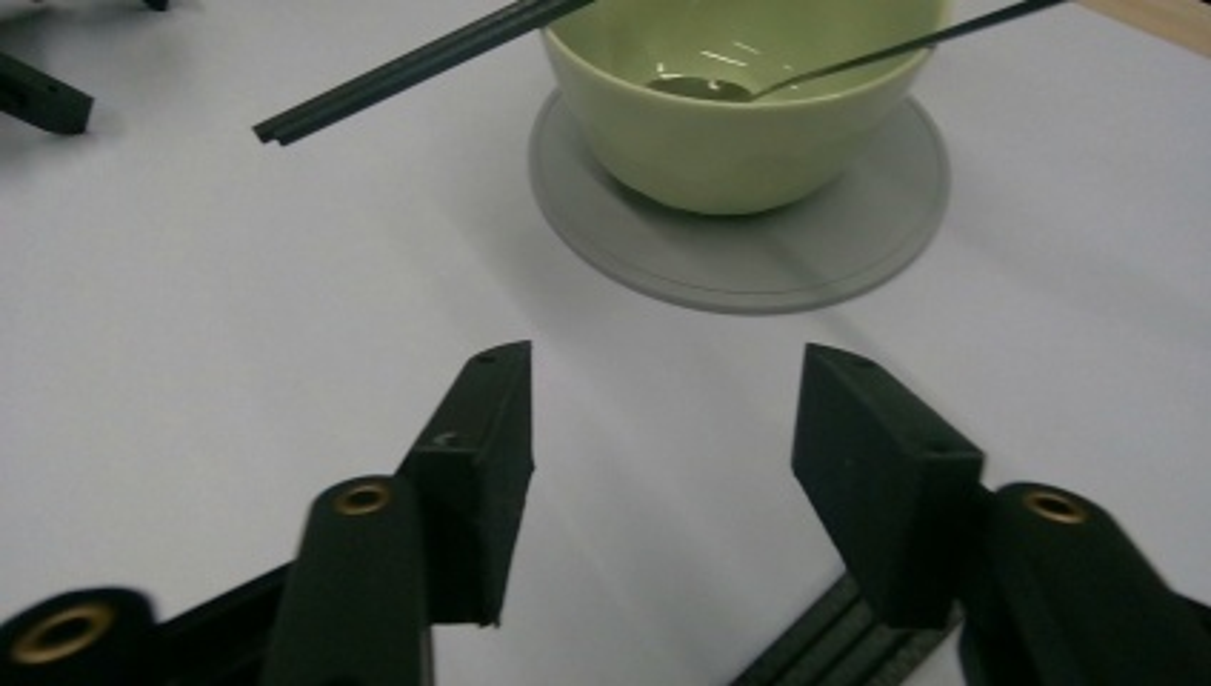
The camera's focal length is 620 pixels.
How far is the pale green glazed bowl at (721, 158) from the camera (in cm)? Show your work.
True span: about 9.3 cm
Edges: (566, 107), (895, 107)
Apparent span = 895 - 566 = 329 px
Depth = focal length * true span / apparent span = 620 * 9.3 / 329 = 17.5 cm
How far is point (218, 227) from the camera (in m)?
0.229
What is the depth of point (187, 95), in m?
0.273
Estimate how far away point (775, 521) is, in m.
0.167
